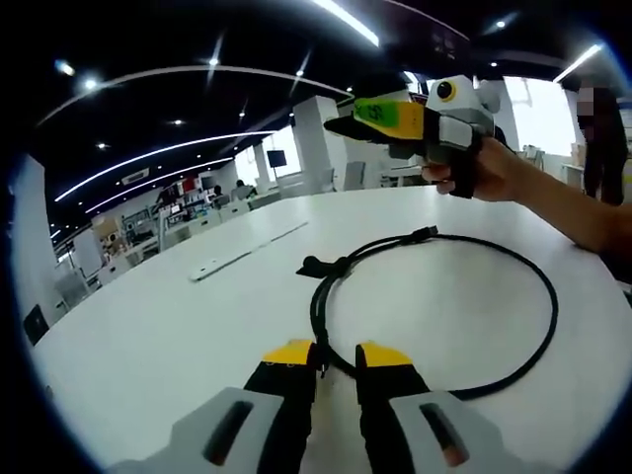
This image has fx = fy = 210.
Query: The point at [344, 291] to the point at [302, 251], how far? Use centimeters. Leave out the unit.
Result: 14.4
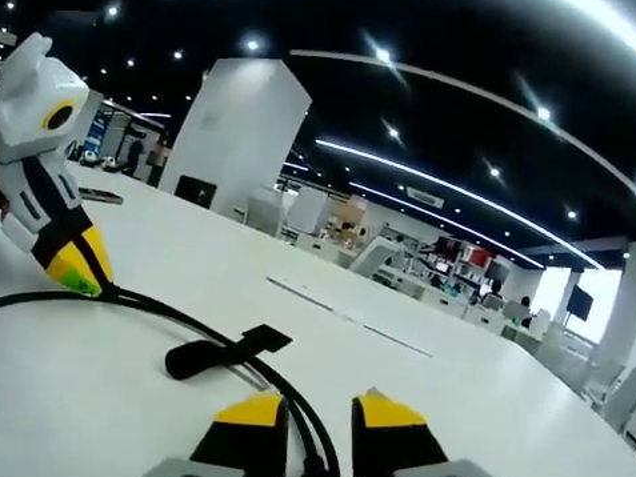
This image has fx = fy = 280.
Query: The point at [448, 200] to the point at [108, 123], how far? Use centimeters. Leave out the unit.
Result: 727.4
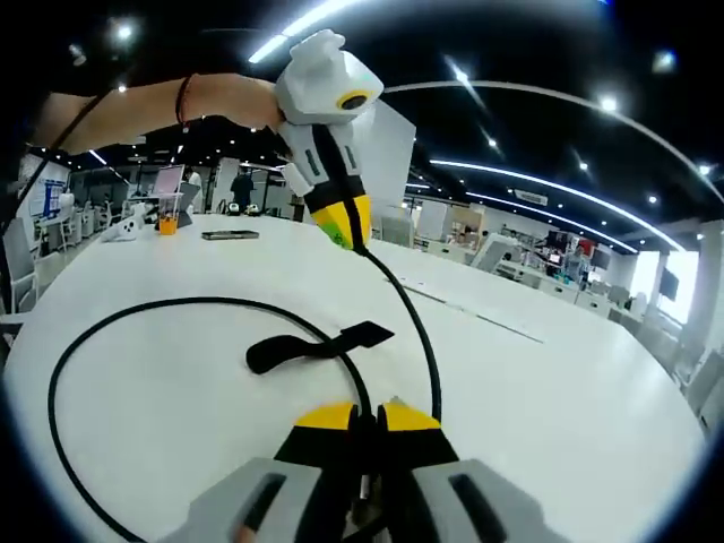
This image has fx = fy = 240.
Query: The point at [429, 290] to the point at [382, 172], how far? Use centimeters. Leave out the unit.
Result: 296.0
